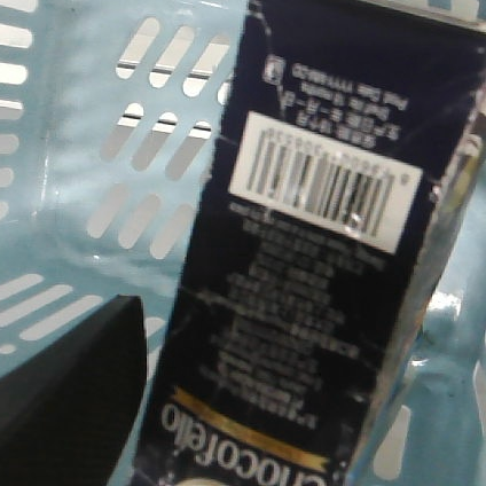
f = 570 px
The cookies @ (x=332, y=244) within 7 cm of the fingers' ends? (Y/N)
Y

